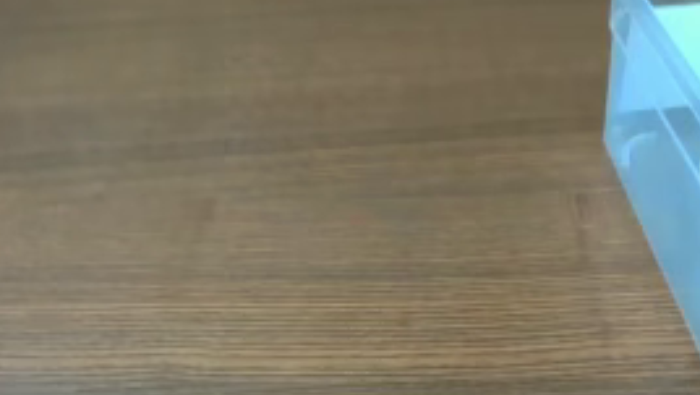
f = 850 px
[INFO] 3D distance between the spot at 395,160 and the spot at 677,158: 5.5 in
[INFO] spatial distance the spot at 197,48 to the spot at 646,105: 10.8 in
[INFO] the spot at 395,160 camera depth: 16.0 in
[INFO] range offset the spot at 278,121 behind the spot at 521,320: 4.3 in
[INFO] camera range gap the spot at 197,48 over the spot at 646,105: 6.8 in
